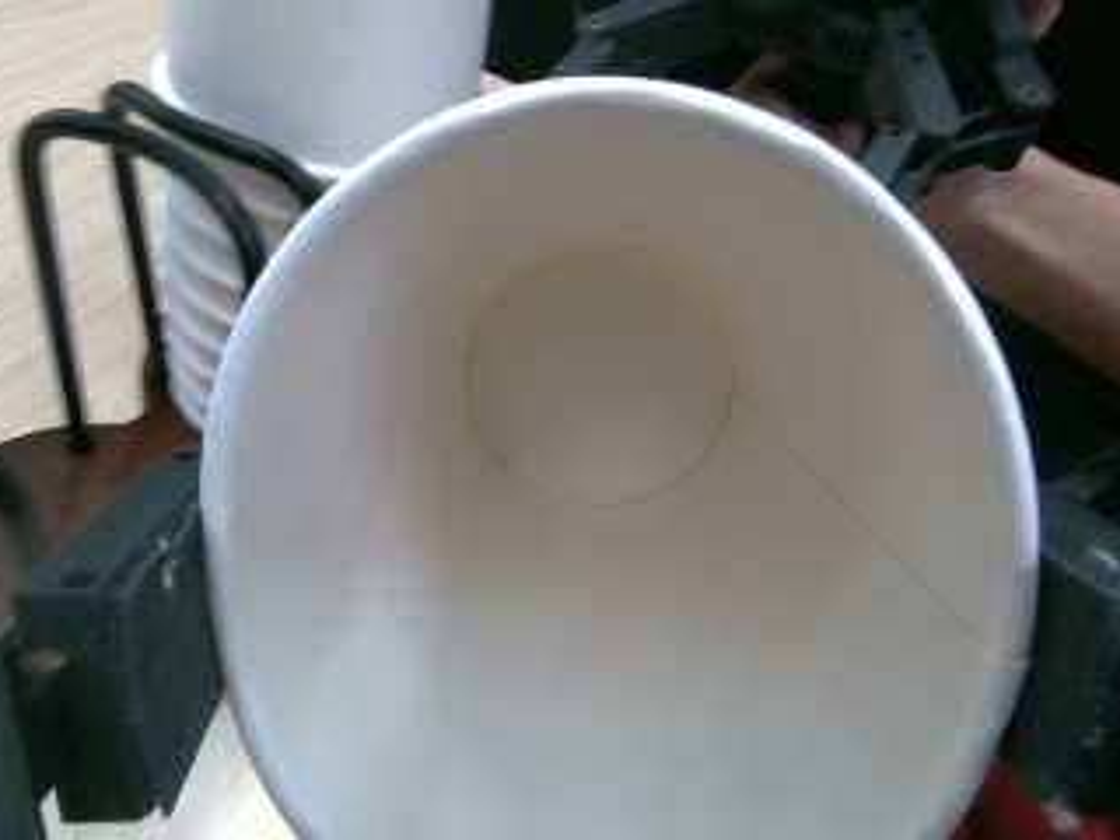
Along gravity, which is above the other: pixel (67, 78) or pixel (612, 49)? Pixel (612, 49).
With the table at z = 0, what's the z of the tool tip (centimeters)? 14.3 cm.
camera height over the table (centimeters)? 22.6 cm.
